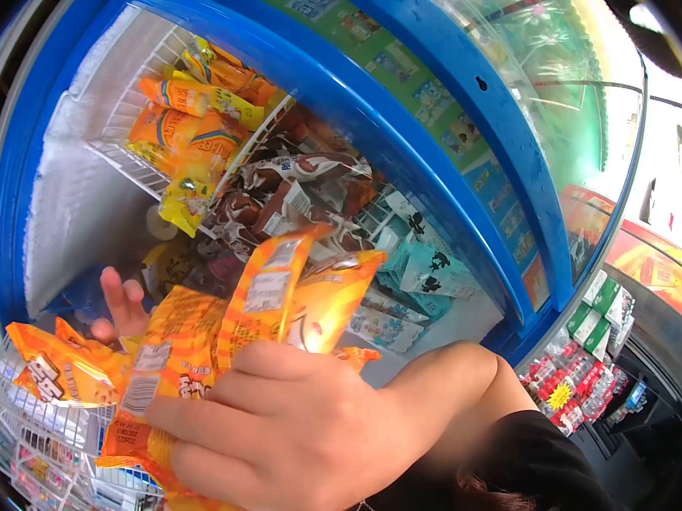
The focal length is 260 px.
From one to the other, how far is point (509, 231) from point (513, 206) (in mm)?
26

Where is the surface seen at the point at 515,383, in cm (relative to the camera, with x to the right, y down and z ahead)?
(18.7, 13.4, 20.9)

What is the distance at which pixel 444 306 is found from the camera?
0.44 m

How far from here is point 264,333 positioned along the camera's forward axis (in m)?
0.14

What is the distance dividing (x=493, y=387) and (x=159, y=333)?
0.30 m

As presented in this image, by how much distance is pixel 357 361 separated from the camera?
0.16m

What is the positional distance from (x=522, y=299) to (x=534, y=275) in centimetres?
3.5

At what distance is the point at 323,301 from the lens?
0.15 m

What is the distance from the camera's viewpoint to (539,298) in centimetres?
29.2

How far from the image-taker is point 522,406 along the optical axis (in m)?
0.19

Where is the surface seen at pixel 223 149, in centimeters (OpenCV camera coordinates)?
(-15.5, -14.3, 30.6)

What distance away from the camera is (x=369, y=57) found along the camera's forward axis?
139 mm

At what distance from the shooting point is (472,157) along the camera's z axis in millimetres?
180

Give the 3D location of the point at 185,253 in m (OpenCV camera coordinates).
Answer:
(-0.432, -0.008, 0.640)

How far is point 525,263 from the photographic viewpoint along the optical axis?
0.24 m

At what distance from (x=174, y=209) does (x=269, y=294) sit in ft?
0.74
